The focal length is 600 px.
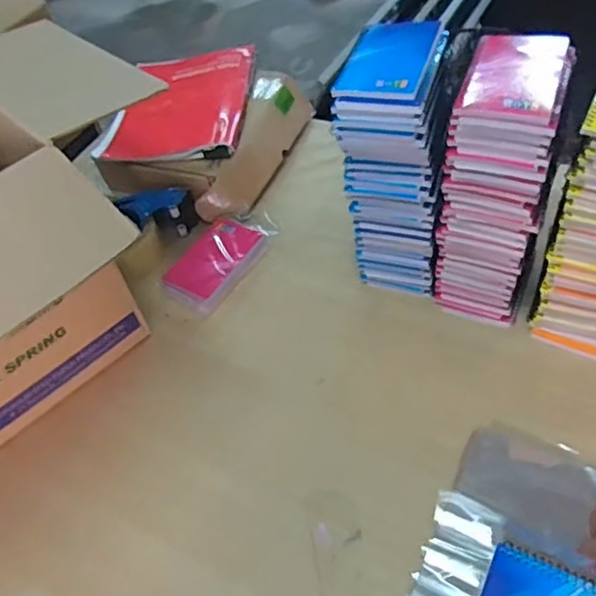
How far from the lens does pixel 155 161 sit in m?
0.90

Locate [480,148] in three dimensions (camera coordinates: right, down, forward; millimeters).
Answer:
(170, -139, 559)

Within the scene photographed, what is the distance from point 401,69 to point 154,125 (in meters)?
0.49

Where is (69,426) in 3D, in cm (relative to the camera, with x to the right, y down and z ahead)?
(-27.3, 15.4, 72.1)

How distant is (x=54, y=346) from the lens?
687 mm

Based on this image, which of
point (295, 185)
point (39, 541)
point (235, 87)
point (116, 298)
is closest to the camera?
point (39, 541)

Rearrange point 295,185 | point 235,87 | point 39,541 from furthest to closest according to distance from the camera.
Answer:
point 235,87
point 295,185
point 39,541

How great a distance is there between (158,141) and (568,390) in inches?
26.20

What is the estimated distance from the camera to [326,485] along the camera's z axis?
2.013 ft

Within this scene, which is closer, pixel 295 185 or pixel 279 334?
pixel 279 334

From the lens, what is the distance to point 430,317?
743mm

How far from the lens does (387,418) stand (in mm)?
660

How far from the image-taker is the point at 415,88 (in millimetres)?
567

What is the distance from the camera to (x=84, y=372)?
743 millimetres

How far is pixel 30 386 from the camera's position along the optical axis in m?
0.69

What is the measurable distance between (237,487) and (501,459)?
27.4 cm

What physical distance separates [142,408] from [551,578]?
47.1 centimetres

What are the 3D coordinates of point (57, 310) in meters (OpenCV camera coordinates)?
(-0.268, 0.014, 0.669)

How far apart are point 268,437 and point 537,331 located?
0.33 meters

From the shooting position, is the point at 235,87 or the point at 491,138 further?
the point at 235,87

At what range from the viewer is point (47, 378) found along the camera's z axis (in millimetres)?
709

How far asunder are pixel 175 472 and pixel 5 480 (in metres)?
0.20

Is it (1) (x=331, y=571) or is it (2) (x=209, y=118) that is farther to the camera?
(2) (x=209, y=118)
